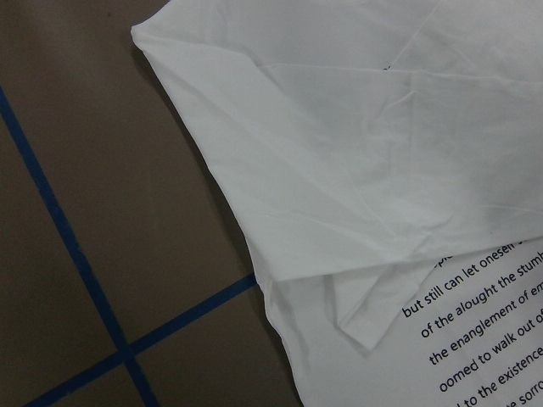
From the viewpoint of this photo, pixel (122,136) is 0.352m away.
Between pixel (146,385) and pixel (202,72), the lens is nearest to pixel (146,385).
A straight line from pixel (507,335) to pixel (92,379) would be 0.349m long.
